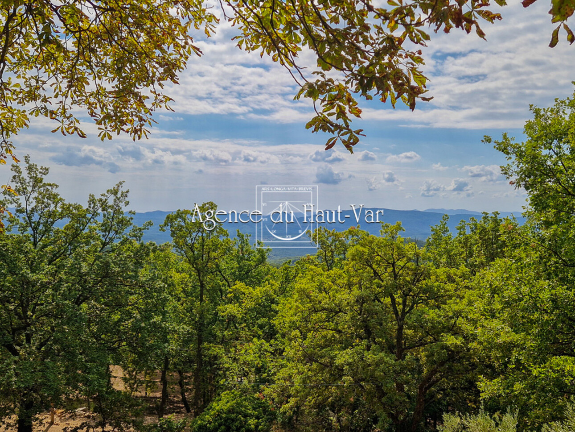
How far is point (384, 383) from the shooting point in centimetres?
1143

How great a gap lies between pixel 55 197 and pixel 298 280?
12.1 meters

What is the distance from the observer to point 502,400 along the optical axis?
1012 centimetres

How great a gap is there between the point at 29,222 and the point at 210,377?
13.5 meters

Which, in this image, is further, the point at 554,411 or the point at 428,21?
the point at 554,411

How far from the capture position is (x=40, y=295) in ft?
38.3

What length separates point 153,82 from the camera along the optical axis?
4207 millimetres

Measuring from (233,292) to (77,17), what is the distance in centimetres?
1706

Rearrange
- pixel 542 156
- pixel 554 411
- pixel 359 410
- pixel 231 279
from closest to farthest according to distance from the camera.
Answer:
pixel 554 411 → pixel 542 156 → pixel 359 410 → pixel 231 279

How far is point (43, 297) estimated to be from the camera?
453 inches

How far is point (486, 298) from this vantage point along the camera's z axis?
1118 centimetres

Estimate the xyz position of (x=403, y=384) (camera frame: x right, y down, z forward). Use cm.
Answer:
(425, 620, 1309)

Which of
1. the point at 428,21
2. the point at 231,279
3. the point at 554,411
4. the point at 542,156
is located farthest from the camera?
the point at 231,279

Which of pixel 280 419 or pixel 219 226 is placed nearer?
pixel 280 419

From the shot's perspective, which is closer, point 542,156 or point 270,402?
point 542,156

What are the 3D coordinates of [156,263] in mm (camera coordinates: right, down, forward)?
(-7185, 2607, 19547)

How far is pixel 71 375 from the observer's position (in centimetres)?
1152

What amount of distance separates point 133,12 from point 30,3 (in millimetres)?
1162

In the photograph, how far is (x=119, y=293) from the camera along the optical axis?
13.4m

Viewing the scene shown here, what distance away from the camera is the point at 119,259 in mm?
13523

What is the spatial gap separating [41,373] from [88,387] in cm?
181

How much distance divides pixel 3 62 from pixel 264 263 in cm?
2372

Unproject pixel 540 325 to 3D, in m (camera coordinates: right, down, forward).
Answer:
(6.17, 2.67, 8.68)
